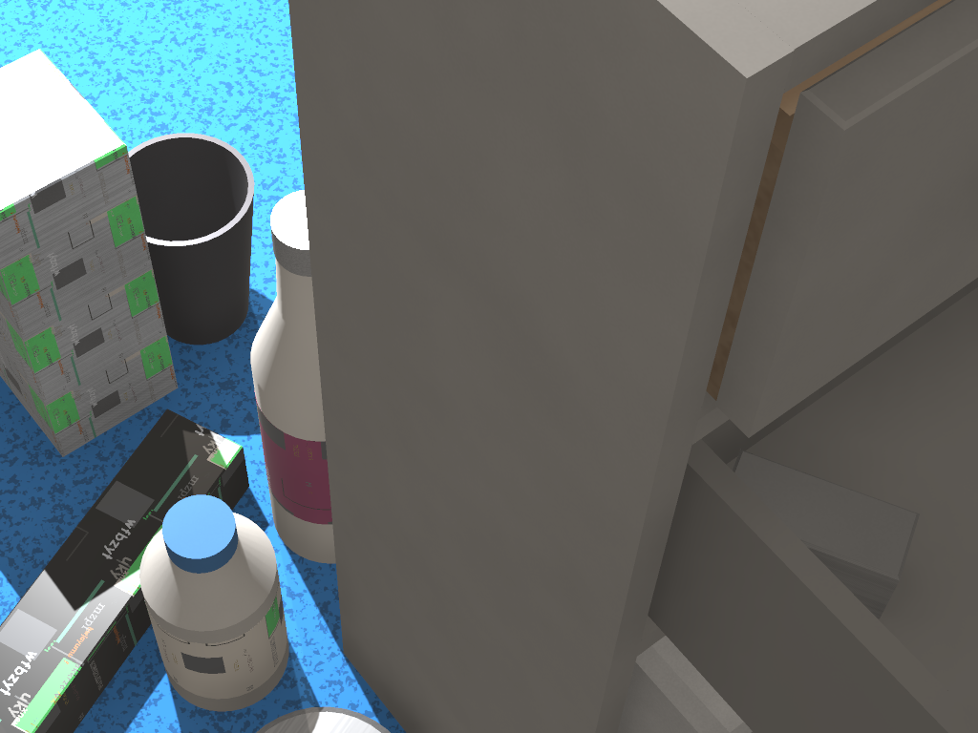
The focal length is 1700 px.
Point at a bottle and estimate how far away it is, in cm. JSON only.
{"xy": [215, 605], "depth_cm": 71.2}
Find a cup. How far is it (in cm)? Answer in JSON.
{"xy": [194, 206], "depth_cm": 88.9}
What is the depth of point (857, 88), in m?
0.33
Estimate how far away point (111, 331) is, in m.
0.81
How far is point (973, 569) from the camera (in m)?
0.54
